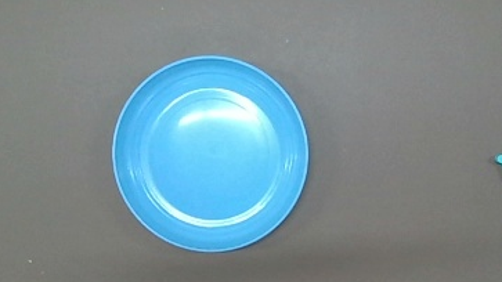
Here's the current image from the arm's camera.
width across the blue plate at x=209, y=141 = 19.9 cm.
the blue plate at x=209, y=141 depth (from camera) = 55.9 cm.
